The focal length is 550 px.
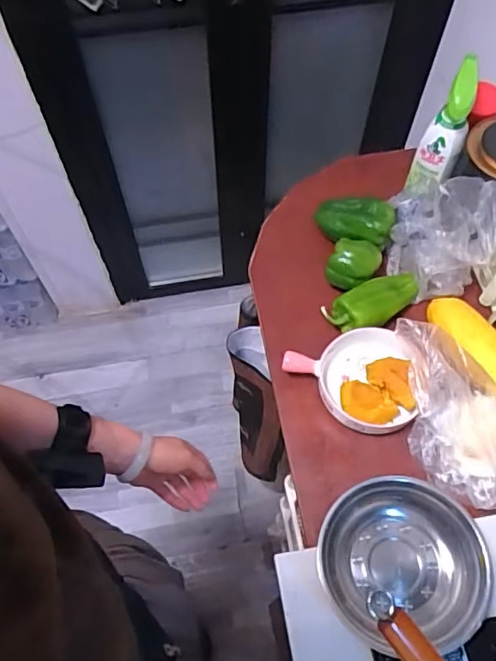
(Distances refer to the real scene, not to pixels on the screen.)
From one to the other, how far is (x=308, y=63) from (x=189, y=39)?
24.3 centimetres

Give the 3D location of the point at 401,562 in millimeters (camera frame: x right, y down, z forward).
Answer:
(194, 294, 681)

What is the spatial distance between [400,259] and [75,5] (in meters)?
0.665

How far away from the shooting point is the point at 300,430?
0.757 m

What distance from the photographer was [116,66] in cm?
101.4

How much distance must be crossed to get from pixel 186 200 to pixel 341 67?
0.461 meters

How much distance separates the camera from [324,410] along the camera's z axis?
2.578 ft

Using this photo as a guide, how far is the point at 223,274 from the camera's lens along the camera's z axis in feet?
5.300

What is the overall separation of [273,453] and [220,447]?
1.299 feet

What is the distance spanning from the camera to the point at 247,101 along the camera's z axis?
1.134m

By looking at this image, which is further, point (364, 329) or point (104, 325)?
point (104, 325)

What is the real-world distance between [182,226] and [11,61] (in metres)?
0.550

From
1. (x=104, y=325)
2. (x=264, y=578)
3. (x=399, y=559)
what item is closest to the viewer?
(x=399, y=559)

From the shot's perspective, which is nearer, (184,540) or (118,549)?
(118,549)

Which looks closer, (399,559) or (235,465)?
(399,559)

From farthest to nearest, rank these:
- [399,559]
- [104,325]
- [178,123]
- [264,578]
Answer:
[104,325]
[264,578]
[178,123]
[399,559]

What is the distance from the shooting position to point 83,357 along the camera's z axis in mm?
1601

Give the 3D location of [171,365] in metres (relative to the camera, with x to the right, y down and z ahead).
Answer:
(-0.222, 0.102, 1.574)

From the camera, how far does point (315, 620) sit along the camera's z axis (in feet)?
2.116

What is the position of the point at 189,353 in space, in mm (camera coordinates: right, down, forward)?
(-172, 68, 1594)

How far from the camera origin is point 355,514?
27.41 inches

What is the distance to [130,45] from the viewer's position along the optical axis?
38.01 inches

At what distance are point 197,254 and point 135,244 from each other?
6.93 inches
